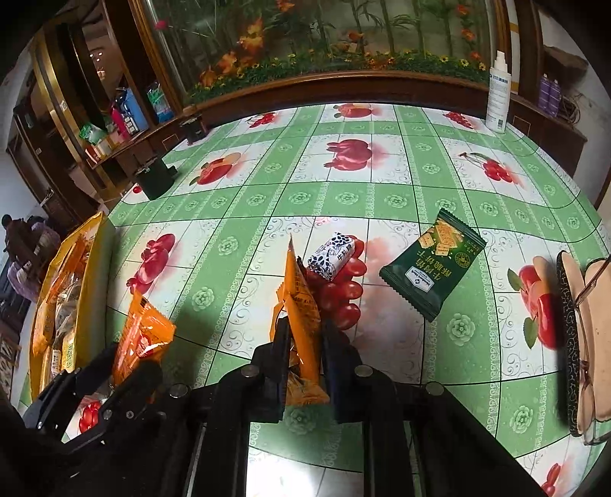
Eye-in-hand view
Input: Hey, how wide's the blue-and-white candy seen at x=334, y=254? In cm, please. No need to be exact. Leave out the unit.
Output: 2
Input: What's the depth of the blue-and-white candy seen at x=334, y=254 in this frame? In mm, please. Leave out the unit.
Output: 169
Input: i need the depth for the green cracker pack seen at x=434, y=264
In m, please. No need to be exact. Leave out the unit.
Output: 0.15
